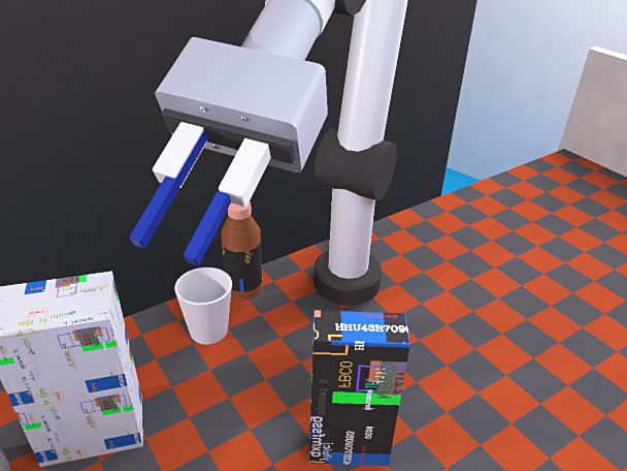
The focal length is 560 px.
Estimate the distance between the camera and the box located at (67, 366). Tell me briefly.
Approximately 500 mm.
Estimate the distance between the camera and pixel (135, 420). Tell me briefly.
Approximately 565 mm.
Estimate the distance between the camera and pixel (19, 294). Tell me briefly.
Approximately 503 mm.
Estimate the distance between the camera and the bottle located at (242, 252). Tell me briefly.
Approximately 733 mm.
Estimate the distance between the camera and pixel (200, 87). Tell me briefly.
Approximately 421 mm.
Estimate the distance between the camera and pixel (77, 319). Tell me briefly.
Approximately 480 mm.
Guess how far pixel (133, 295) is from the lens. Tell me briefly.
Around 1134 mm.
